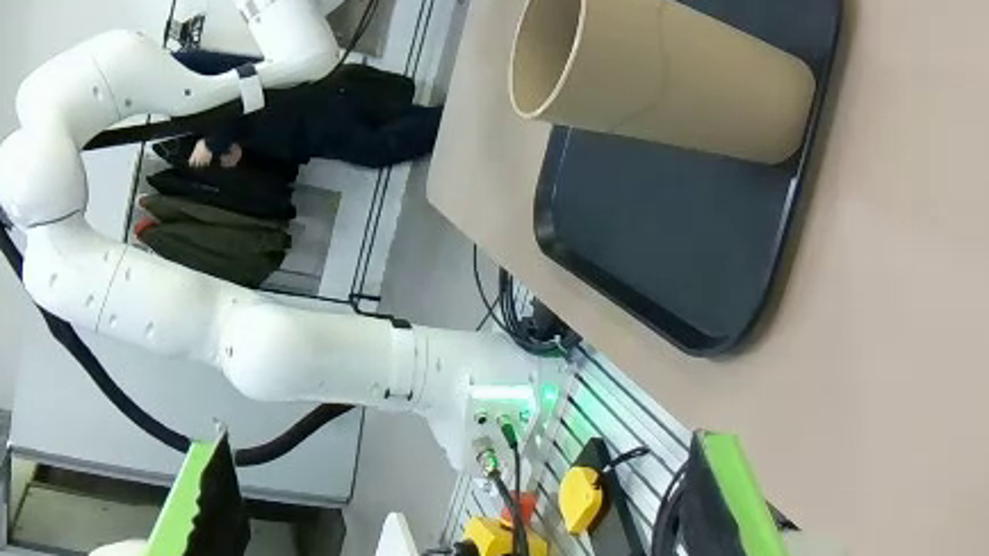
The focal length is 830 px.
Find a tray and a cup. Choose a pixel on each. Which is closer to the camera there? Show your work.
Tray: pixel (673, 231), depth ≈ 55.3 cm
Cup: pixel (611, 55), depth ≈ 38.1 cm
Comparison: 38.1 < 55.3
Answer: cup
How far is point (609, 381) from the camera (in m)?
0.864
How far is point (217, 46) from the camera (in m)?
4.113
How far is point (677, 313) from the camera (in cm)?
52.8
